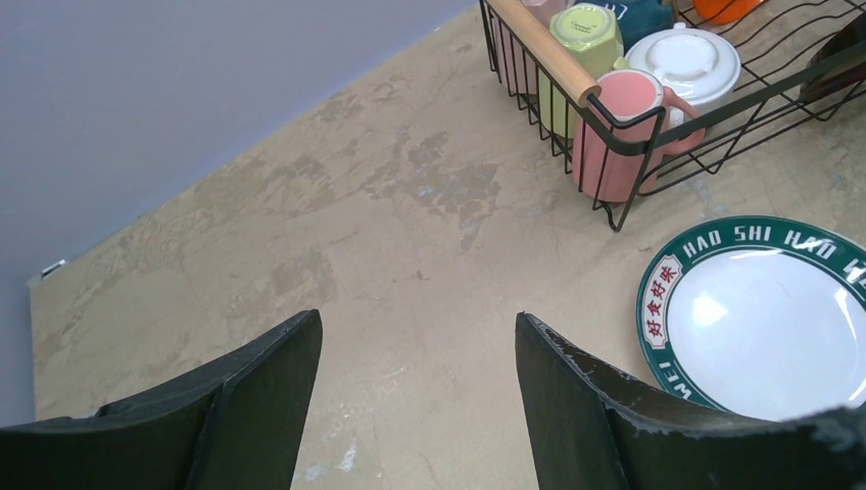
In this wrist-cam shot, is the plate at (753, 290) on the left or the right side of the fingers?
right

What direction, left or right, puts the gripper in line with the wooden handle at (575, 81)?
right

